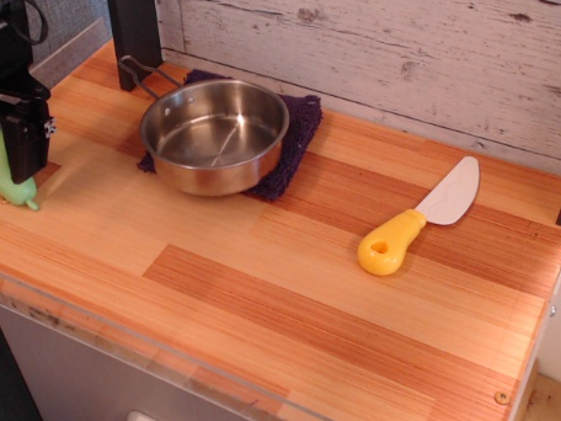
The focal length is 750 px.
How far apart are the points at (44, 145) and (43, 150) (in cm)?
0.4
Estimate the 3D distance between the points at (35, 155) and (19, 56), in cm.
6.3
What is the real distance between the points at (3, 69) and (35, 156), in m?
0.058
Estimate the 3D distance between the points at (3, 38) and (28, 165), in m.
0.080
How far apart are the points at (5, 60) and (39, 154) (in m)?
0.063
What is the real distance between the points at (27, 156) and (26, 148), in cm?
1.9
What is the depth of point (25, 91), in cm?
44.4
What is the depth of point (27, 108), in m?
0.449
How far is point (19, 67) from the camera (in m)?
0.469
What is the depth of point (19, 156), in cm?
46.2
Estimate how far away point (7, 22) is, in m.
0.449
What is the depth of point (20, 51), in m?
0.466
